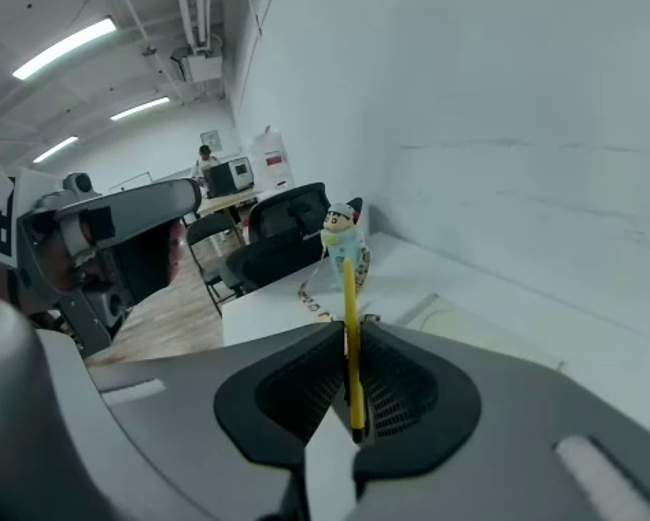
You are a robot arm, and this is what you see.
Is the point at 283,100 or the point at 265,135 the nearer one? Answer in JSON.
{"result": "point at 283,100"}
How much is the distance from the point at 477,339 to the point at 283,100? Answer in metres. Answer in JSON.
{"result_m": 1.529}
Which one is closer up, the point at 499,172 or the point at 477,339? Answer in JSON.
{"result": "point at 477,339"}
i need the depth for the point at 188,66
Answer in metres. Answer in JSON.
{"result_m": 1.996}
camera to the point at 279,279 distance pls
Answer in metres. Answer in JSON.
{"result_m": 0.687}
